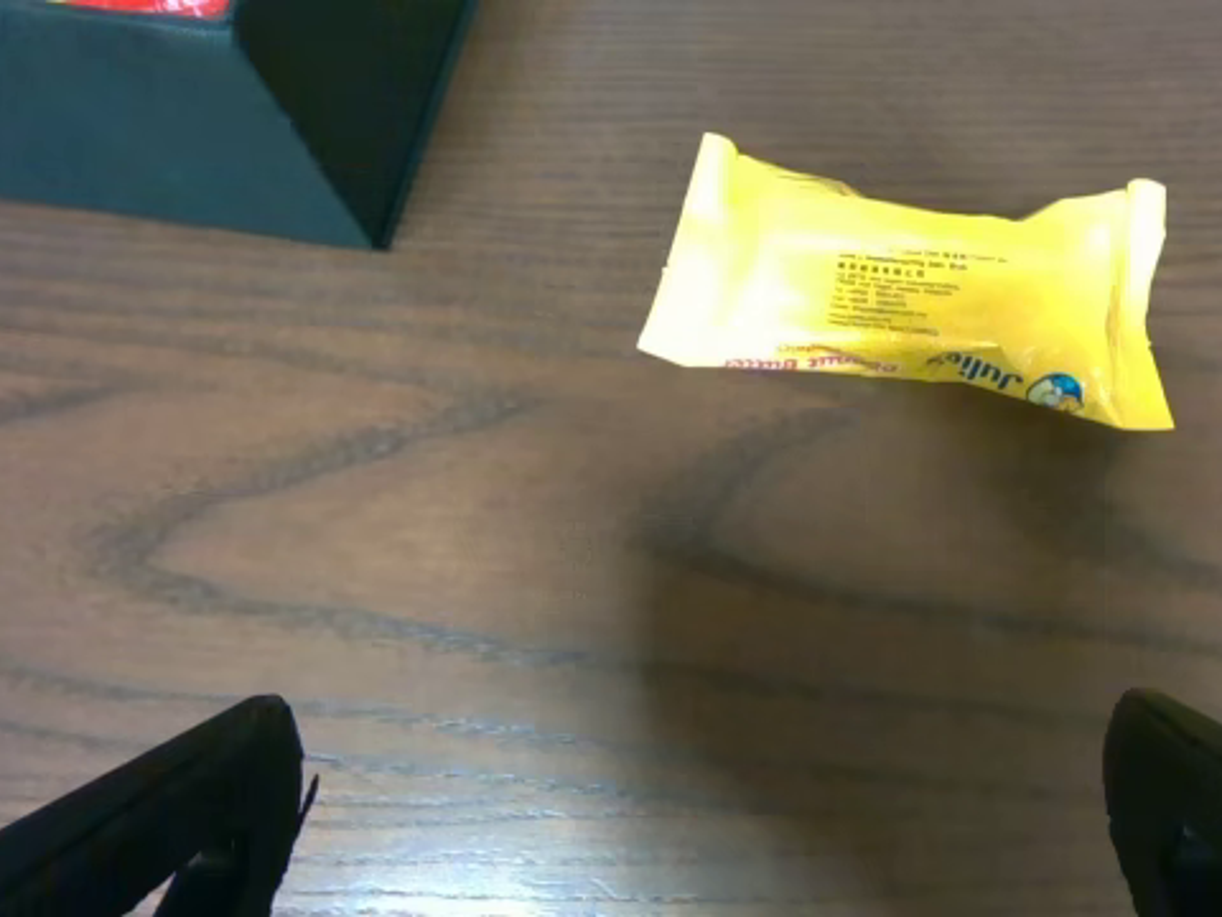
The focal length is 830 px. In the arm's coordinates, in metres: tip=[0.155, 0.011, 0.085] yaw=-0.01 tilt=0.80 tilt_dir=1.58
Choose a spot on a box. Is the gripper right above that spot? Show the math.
Box: pixel (225, 113)
Going straight down, the gripper lands at: (701, 765)
Gap right in the image ≈ -0.108 m
Gap up in the image ≈ 0.138 m
Image right, in the arm's axes = (cos(yaw), sin(yaw)) = (cos(-0.01), sin(-0.01)) = (1.000, -0.010)
Image up, in the arm's axes = (-sin(yaw), cos(yaw)) = (0.010, 1.000)
Move = gap right · image right + gap up · image up = -0.108 · (1.000, -0.010) + 0.138 · (0.010, 1.000) = (-0.107, 0.139) m
New position = tip + move = (0.155, 0.011) + (-0.107, 0.139) = (0.048, 0.150) m
Distance to move = √((-0.107)² + 0.139²) = 0.175 m
Lined up (within 0.02 m)? 0.175 ≥ 0.02, so no
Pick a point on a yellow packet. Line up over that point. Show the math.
Yellow packet: pixel (826, 281)
Going straight down, the gripper lands at: (701, 765)
Gap right in the image ≈ 0.031 m
Gap up in the image ≈ 0.111 m
Image right, in the arm's axes = (cos(yaw), sin(yaw)) = (cos(-0.01), sin(-0.01)) = (1.000, -0.010)
Image up, in the arm's axes = (-sin(yaw), cos(yaw)) = (0.010, 1.000)
Move = gap right · image right + gap up · image up = 0.031 · (1.000, -0.010) + 0.111 · (0.010, 1.000) = (0.032, 0.111) m
New position = tip + move = (0.155, 0.011) + (0.032, 0.111) = (0.187, 0.122) m
Distance to move = √(0.032² + 0.111²) = 0.116 m
Already lined up (within 0.02 m)? 0.116 ≥ 0.02, so no
